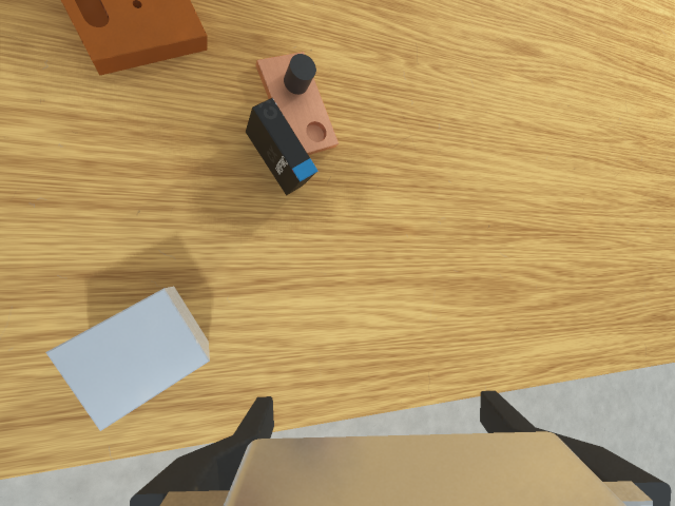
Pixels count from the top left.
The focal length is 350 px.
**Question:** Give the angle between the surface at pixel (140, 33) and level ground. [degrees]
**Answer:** 0

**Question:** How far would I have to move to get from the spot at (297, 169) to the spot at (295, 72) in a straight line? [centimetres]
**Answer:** 7.8

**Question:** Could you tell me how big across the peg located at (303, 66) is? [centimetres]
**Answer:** 2.0

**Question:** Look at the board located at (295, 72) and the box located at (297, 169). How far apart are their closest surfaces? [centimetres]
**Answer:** 0.5

